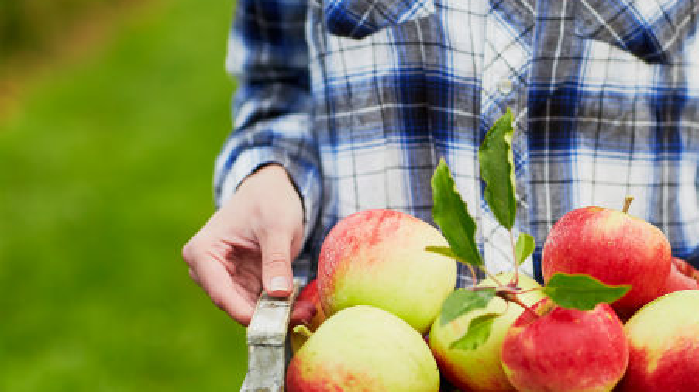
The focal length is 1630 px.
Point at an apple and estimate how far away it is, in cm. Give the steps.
Location: (363, 364)
Opposite edges: (287, 369), (434, 361)
Apparent span = sqrt((434 - 287)^2 + (369 - 361)^2) = 147 px
Actual span: about 8.3 cm
Depth = focal length * actual span / apparent span = 1630 * 8.3 / 147 = 92.0 cm
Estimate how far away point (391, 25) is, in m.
1.051
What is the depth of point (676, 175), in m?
1.107
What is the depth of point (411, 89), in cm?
105.8
